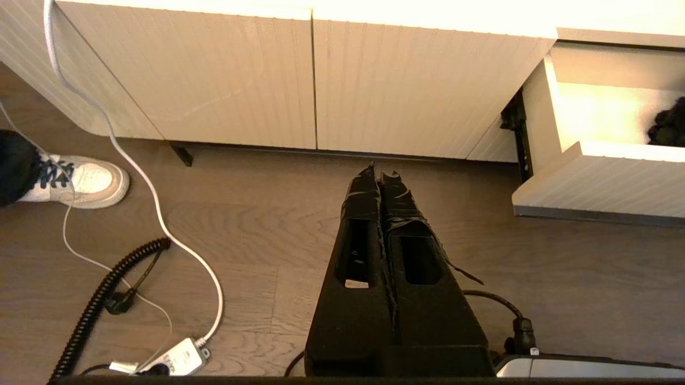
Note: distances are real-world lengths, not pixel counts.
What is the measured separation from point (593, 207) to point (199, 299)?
704mm

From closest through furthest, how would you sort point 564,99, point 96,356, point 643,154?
1. point 643,154
2. point 564,99
3. point 96,356

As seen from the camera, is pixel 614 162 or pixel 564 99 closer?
pixel 614 162

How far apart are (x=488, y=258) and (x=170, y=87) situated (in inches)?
27.27

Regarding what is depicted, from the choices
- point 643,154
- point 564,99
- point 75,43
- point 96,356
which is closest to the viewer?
point 643,154

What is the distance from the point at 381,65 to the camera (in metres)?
0.474

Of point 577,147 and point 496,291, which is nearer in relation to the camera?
point 577,147

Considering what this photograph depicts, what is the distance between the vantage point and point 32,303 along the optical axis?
70.7 cm

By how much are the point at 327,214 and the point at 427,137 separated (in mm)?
287

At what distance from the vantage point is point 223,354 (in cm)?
68.1

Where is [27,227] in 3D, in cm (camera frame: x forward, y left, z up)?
(76.6, 68.6, -6.8)

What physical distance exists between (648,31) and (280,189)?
671 millimetres

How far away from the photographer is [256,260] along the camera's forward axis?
0.753 meters

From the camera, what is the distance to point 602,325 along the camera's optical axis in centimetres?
71.8

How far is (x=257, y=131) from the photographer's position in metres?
0.649

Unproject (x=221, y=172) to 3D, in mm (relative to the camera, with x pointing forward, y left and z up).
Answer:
(832, 284, 57)

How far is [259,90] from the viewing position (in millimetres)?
534

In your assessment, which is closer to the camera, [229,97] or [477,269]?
[229,97]

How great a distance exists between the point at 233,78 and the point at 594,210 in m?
0.541

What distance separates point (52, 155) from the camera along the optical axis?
2.417 ft

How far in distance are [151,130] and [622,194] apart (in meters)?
0.745

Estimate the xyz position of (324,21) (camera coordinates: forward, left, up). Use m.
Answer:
(0.409, 0.022, 0.203)

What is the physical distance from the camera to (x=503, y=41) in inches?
16.68
